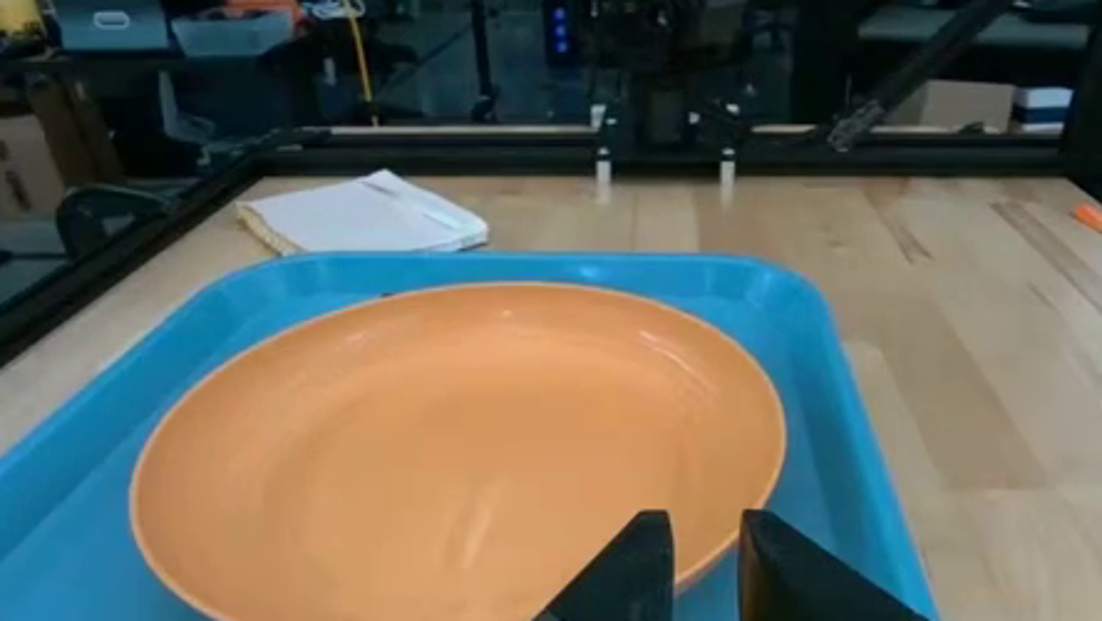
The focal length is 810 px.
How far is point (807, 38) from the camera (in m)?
1.057
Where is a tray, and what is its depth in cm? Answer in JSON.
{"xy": [50, 614], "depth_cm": 28.2}
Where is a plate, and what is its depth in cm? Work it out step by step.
Pixel: (390, 475)
Opposite edges: (160, 577), (755, 360)
Size in the image = √((755 - 160)² + (577 - 360)²) = 633 px
True size ≈ 24.6 cm
Depth = focal length × true size / size in the image = 810 × 24.6 / 633 = 31.5 cm
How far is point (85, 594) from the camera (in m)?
0.290
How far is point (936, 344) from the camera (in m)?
0.452
